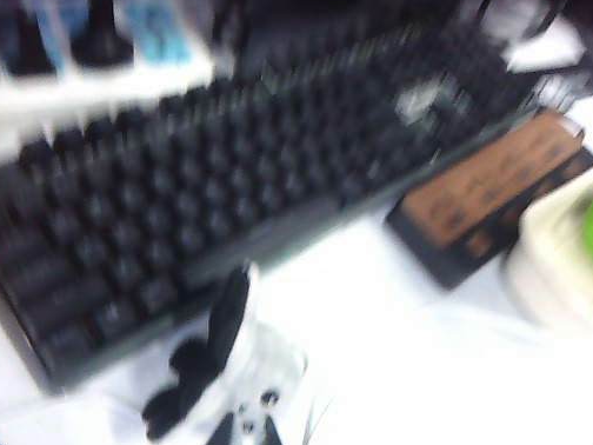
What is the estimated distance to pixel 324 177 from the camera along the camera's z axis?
1.136 feet

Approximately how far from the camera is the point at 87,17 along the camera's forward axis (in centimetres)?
33.1

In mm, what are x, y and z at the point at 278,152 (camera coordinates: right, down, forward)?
(-12, -45, 344)

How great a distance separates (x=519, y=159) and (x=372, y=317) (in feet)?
0.590

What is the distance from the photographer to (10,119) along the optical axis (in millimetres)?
308

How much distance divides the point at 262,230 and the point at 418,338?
0.418 ft

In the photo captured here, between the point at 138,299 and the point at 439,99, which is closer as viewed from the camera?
the point at 138,299

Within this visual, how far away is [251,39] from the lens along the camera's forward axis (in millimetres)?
398

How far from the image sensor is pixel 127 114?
12.64 inches

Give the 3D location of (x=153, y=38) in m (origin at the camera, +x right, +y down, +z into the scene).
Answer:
(-0.100, -0.129, 0.373)

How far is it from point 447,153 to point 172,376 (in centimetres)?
25.0

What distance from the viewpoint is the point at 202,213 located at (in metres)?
0.311

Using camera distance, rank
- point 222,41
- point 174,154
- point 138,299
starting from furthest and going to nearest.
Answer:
point 222,41 > point 174,154 > point 138,299

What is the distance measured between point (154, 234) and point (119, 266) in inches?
1.04

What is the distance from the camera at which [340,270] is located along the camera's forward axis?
14.23 inches

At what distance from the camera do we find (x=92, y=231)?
286mm

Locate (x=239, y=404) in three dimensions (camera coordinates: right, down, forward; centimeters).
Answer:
(-2.7, 8.6, 25.5)

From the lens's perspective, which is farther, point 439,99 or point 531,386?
point 439,99

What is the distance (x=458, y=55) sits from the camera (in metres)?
0.443

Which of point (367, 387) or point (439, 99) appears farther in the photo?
point (439, 99)

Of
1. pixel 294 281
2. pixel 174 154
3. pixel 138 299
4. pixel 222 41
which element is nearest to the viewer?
pixel 138 299

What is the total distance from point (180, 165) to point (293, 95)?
0.099 metres

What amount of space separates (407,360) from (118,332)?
0.178 metres
